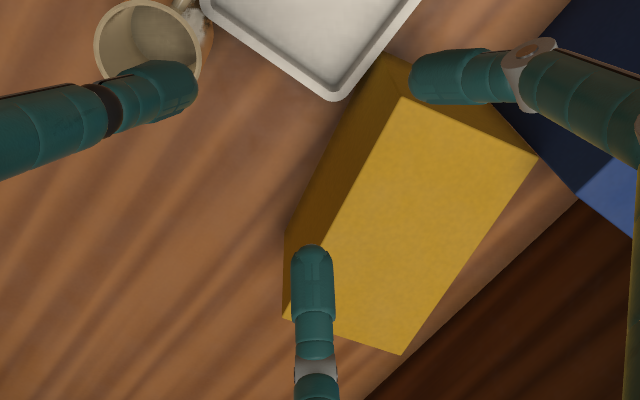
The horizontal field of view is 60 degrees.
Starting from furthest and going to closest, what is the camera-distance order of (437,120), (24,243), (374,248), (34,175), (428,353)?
(428,353), (24,243), (34,175), (374,248), (437,120)

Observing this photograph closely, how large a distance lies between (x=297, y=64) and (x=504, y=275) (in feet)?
1.110

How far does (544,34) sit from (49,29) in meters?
0.444

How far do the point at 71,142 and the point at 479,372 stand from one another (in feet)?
1.828

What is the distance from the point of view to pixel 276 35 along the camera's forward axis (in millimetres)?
498

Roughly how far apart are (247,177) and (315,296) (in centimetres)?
39.8

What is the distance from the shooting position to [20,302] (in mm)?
638

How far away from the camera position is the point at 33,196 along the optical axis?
572 mm

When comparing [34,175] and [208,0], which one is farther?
[34,175]

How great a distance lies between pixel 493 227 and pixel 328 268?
463 millimetres

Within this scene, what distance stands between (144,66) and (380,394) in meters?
0.644

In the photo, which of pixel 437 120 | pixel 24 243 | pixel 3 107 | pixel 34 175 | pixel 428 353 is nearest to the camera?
pixel 3 107

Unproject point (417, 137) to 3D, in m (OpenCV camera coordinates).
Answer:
(0.071, -0.046, 0.404)

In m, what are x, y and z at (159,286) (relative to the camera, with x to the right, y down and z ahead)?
(-0.184, 0.099, 0.634)

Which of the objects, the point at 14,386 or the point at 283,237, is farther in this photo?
the point at 14,386

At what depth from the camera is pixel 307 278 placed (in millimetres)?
187

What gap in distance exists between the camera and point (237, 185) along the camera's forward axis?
22.63 inches

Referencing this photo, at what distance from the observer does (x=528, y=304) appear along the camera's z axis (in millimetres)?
578

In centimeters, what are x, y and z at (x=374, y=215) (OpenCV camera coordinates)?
(4.3, 1.2, 43.5)

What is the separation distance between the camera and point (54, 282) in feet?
2.053

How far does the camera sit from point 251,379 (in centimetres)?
71.2

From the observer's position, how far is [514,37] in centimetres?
51.1

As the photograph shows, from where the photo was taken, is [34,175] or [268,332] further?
[268,332]
